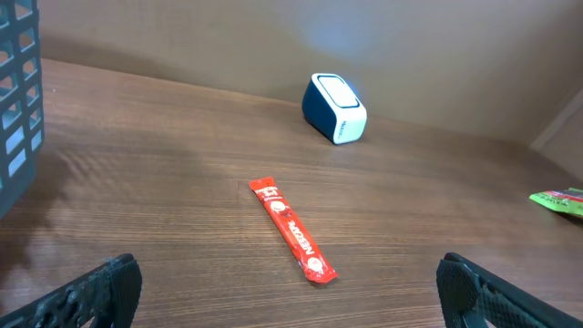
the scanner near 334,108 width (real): 141 millimeters
